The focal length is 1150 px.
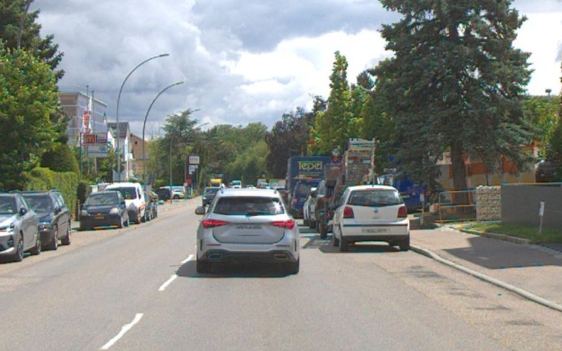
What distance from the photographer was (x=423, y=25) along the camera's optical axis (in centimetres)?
4313

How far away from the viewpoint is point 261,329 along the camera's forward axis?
1272cm

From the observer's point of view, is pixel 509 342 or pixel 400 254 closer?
pixel 509 342

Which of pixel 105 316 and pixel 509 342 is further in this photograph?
pixel 105 316

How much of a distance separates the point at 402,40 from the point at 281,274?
22131 mm

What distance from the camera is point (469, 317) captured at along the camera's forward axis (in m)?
13.6

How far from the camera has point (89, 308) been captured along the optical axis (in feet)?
49.1

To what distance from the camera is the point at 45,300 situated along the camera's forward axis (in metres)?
15.7

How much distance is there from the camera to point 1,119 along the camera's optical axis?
41507 mm

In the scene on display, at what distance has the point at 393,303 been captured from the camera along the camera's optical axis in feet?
50.2

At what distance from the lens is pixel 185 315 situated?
13.9m

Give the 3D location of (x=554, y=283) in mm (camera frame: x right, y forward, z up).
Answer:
(4132, 17381, -1555)

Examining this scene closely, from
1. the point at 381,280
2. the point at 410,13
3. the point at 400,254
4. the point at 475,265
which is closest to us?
the point at 381,280

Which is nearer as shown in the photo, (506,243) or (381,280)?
(381,280)

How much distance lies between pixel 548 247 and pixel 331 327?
500 inches

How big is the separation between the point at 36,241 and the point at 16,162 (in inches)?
652

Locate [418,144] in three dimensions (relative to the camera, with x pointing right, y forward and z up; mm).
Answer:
(4925, 41242, 1060)

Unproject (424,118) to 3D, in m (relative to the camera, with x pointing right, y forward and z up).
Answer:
(5.14, 41.28, 1.97)

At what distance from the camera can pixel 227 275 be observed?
20.1 meters

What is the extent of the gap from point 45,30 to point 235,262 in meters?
46.2

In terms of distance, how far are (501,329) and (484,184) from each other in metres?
32.1

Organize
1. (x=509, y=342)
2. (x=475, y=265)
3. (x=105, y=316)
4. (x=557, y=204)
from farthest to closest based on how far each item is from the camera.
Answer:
1. (x=557, y=204)
2. (x=475, y=265)
3. (x=105, y=316)
4. (x=509, y=342)

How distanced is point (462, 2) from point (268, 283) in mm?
24943
